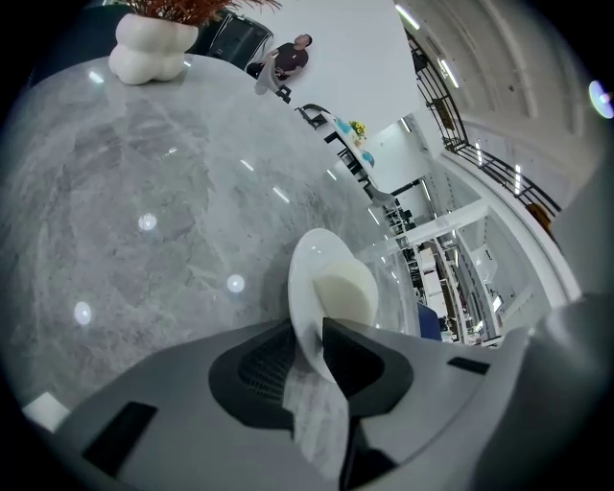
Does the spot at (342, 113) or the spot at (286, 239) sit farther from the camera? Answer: spot at (342, 113)
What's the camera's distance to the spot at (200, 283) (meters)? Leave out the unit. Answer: 0.071
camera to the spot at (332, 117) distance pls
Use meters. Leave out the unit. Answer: 0.871
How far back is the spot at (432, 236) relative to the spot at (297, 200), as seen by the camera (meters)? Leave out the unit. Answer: 2.019
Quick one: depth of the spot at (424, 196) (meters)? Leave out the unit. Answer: 4.870
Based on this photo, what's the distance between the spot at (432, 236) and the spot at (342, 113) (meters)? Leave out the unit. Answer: 2.691
